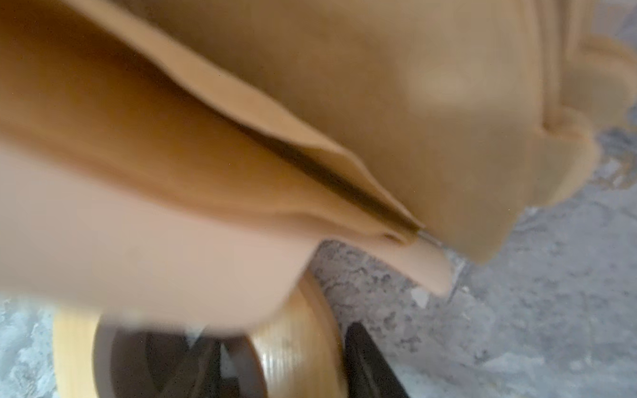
The distance from the camera to the spot at (514, 262) is 9.5 cm.
The camera is separated from the spot at (539, 373) by 9.9 cm.
Relative to the camera, the spot at (620, 248) sits at a depth of 9.0 cm.
